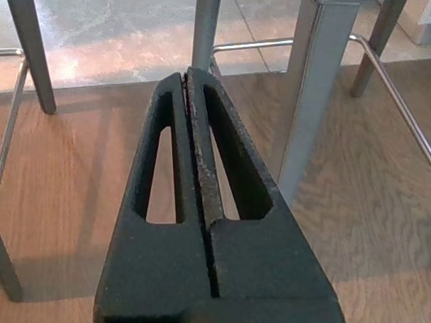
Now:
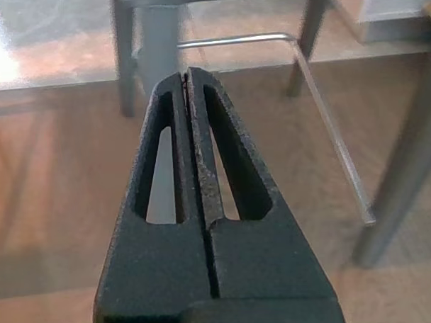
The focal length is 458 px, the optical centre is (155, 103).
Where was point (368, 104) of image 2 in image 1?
out of view
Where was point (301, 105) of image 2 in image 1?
[366, 106]
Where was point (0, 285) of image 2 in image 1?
[90, 282]
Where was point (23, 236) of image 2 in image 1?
[107, 234]
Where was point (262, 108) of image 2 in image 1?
[328, 108]
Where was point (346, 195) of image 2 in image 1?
[423, 195]
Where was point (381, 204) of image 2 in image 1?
out of view
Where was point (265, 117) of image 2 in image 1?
[332, 117]
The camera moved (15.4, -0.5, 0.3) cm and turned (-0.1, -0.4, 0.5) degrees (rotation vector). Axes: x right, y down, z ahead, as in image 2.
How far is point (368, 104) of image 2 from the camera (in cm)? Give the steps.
Match in image 1: out of view, so can't triangulate
Depth by eye ≈ 101.2 cm
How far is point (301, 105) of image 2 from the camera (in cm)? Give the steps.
Match in image 1: (366, 106)
Lens distortion: small
Without the rotation = (366, 106) rotated by (0.1, 0.4, -0.5) degrees = (370, 103)
Parallax in x = 370 - 301 = 69 px
Pixels from centre = 370 - 155 = 215 px
Depth = (focal length * move right - pixels from centre * move ahead) / parallax = (458 * 15.4 - 215 * 0.3) / 69 = (7053.2 - 64.5) / 69 = 6988.7 / 69 = 101.3 cm
